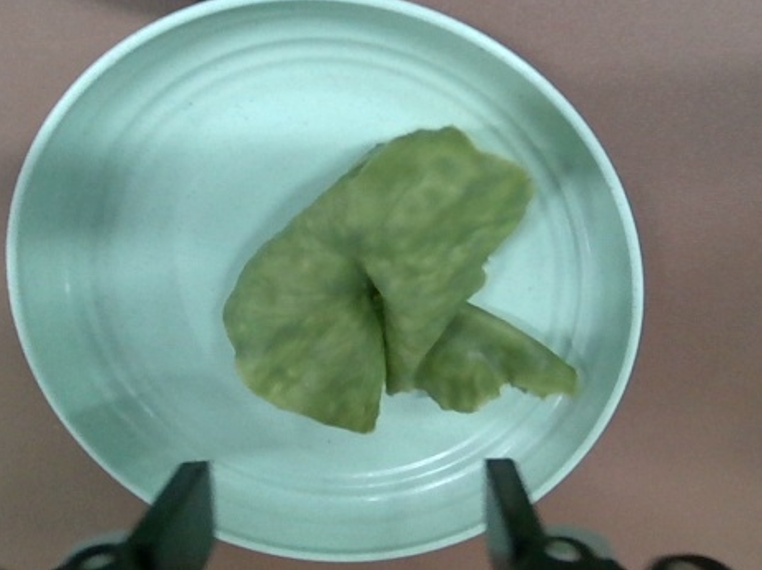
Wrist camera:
Prompt: Relative to where the hand is now, is the green lettuce at pixel (388, 280) left or right?
Response: right

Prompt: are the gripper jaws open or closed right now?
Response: Open

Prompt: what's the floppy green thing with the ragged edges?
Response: It looks like a piece of lettuce leaf.

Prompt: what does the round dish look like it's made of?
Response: Looks like plastic

